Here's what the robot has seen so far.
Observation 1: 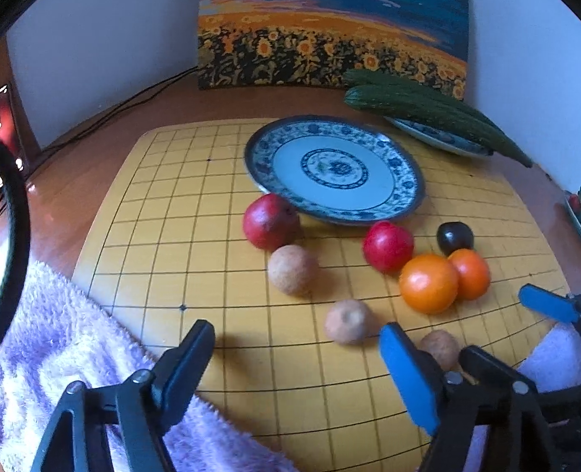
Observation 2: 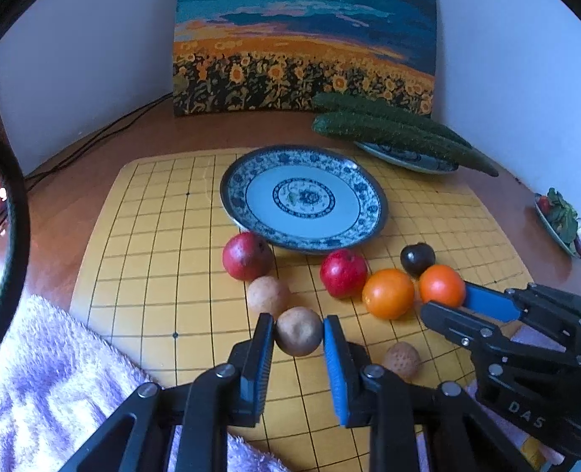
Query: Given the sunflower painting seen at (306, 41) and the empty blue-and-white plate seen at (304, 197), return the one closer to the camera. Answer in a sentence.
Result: Of the sunflower painting seen at (306, 41) and the empty blue-and-white plate seen at (304, 197), the one in front from the camera's view is the empty blue-and-white plate.
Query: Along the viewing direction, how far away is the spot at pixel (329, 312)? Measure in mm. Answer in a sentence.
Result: The depth of the spot at pixel (329, 312) is 161 mm.
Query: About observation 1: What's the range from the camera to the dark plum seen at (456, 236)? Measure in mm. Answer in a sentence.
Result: The dark plum seen at (456, 236) sits 145 mm from the camera.
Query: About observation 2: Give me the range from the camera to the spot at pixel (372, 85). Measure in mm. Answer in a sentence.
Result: By my estimate, the spot at pixel (372, 85) is 391 mm from the camera.
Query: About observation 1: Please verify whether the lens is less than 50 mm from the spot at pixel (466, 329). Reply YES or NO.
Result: NO
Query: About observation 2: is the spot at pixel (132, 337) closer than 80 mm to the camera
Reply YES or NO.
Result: NO
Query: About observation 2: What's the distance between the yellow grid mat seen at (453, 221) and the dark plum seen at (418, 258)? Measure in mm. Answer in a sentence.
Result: A string stretched from the yellow grid mat seen at (453, 221) to the dark plum seen at (418, 258) would measure 120 mm.
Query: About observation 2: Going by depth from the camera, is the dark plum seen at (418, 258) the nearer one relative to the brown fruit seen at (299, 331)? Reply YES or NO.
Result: NO
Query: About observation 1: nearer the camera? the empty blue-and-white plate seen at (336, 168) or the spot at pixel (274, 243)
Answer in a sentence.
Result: Of the empty blue-and-white plate seen at (336, 168) and the spot at pixel (274, 243), the one in front from the camera's view is the spot at pixel (274, 243).
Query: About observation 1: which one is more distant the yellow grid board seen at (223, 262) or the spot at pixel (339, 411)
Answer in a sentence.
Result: Between the yellow grid board seen at (223, 262) and the spot at pixel (339, 411), the greater distance from the camera belongs to the yellow grid board seen at (223, 262).
